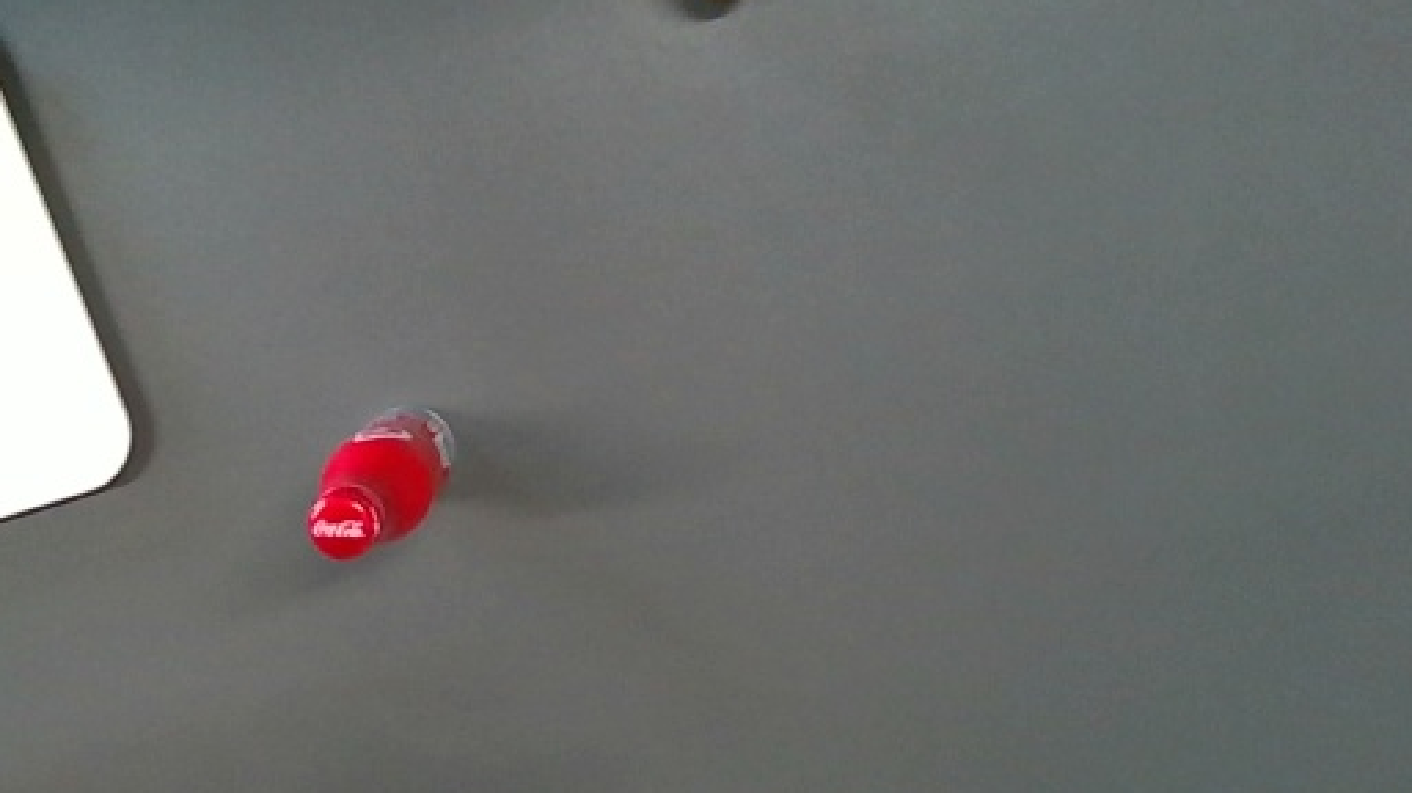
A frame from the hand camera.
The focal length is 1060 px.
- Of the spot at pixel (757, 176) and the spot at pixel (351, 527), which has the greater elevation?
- the spot at pixel (351, 527)
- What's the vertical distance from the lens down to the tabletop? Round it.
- 59 cm
